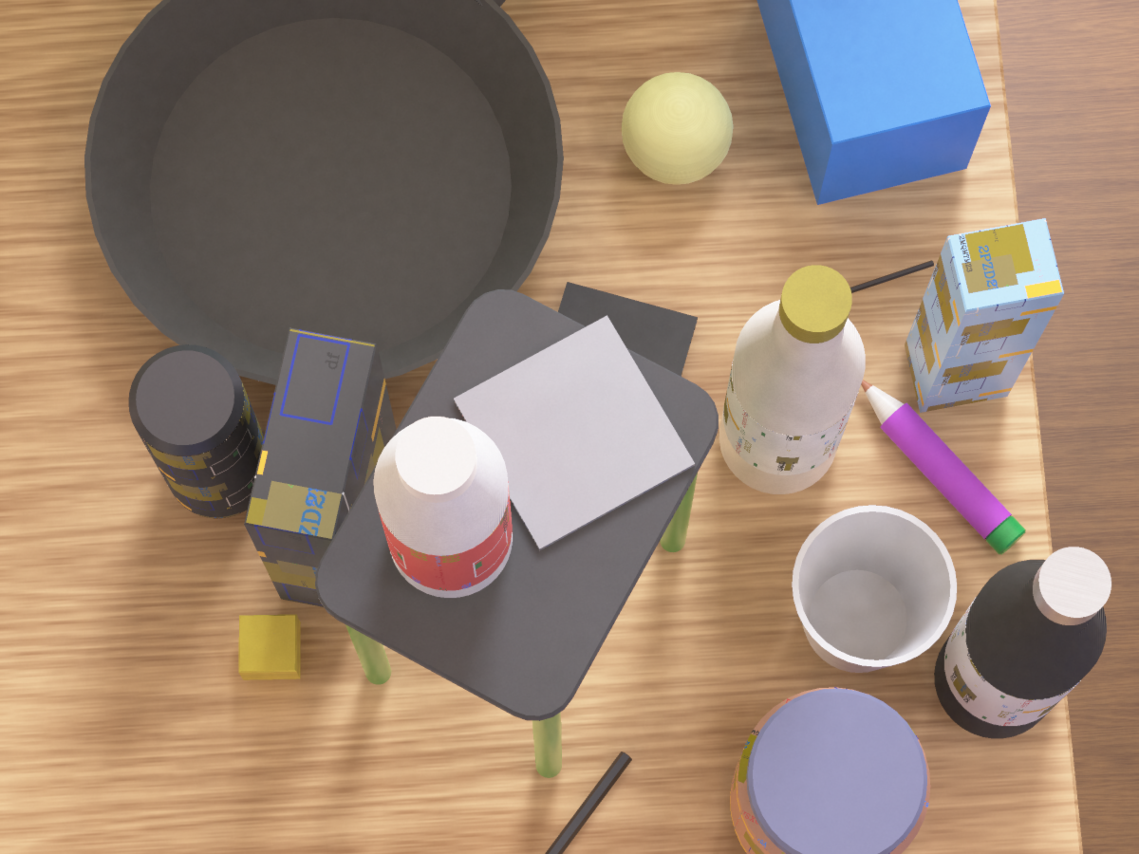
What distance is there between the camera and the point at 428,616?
118.3 cm

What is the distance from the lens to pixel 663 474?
3.921 ft

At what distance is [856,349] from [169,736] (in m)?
0.391

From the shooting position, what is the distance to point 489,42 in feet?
4.793

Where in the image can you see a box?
(315, 454)

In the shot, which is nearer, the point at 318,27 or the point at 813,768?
the point at 813,768

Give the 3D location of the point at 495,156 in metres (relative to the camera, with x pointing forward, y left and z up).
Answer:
(1.471, 0.038, 0.140)

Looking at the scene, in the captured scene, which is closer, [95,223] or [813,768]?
[813,768]

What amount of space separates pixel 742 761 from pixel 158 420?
0.311 meters

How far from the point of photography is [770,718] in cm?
130.6

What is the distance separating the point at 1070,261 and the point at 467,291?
38.38 inches

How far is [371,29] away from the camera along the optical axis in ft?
4.885

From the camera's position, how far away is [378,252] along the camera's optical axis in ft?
4.781

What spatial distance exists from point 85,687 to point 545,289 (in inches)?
12.01

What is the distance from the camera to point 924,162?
1445 mm

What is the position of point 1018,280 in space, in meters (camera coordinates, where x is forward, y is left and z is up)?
(1.276, -0.201, 0.066)

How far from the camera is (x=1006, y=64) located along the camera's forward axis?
2.354m

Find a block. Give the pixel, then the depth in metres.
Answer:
(270, 647), 1.386 metres

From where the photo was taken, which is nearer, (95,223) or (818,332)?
(818,332)
